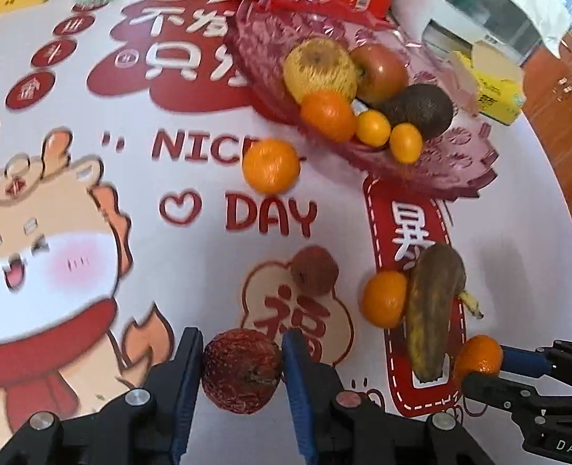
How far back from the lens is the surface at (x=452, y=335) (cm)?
24.3 centimeters
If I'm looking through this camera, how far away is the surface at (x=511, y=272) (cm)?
30.4 centimeters
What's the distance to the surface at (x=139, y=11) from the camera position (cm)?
31.6 centimeters
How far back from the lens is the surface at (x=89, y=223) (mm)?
191 millimeters
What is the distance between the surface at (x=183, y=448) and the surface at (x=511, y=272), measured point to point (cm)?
37.5 centimeters
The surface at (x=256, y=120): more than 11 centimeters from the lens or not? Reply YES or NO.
YES
